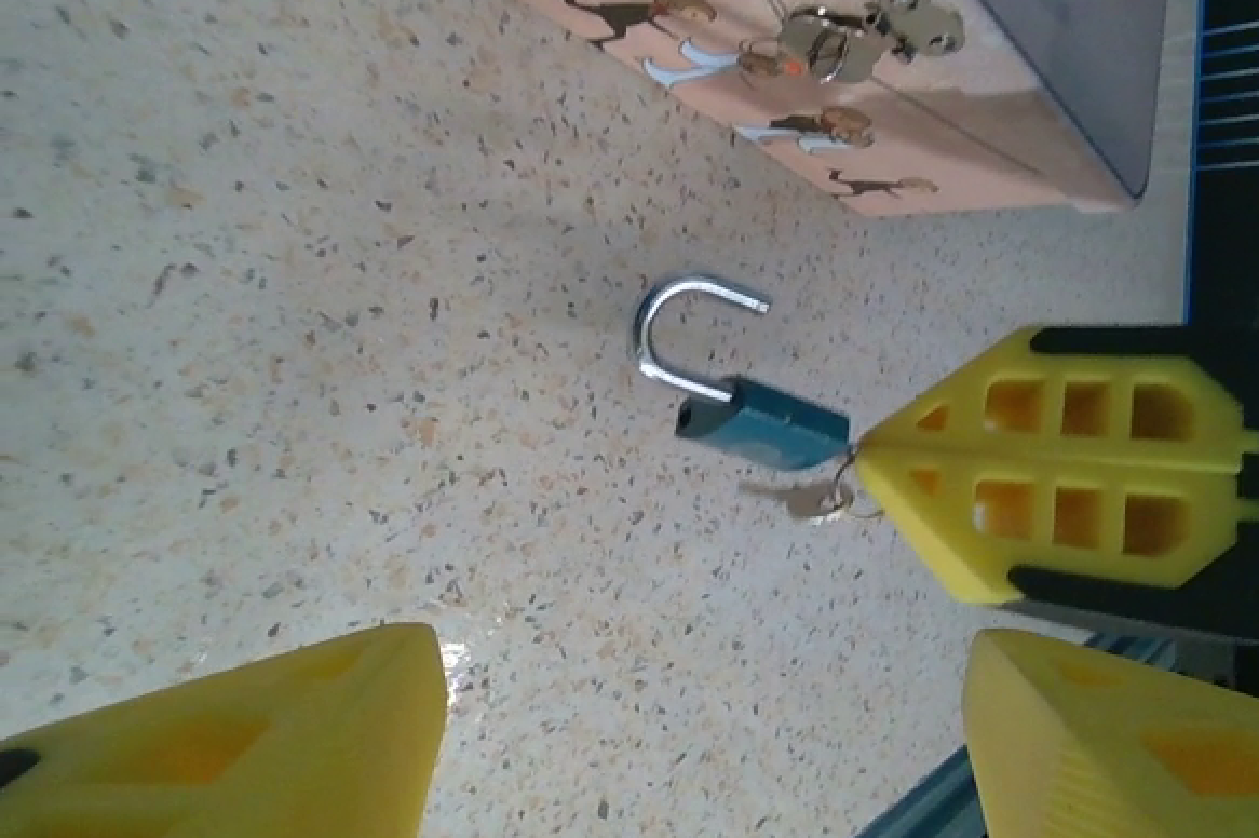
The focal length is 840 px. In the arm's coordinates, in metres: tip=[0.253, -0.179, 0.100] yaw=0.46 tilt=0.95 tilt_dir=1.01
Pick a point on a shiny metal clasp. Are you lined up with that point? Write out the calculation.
Shiny metal clasp: at (854, 42)
Spot straight below the gripper: (323, 536)
Gap right in the image: about 0.076 m
Gap up in the image: about 0.095 m
Image right, in the arm's axes = (cos(yaw), sin(yaw)) = (cos(0.46), sin(0.46)) = (0.896, 0.444)
Image up, in the arm's axes = (-sin(yaw), cos(yaw)) = (-0.444, 0.896)
Move = gap right * image right + gap up * image up = 0.076 * (0.896, 0.444) + 0.095 * (-0.444, 0.896) = (0.026, 0.119) m
Goal = tip + move = (0.253, -0.179) + (0.026, 0.119) = (0.279, -0.060) m
Distance to move = sqrt(0.026^2 + 0.119^2) = 0.122 m
Lined up (within 0.02 m)? 0.122 >= 0.02, so no
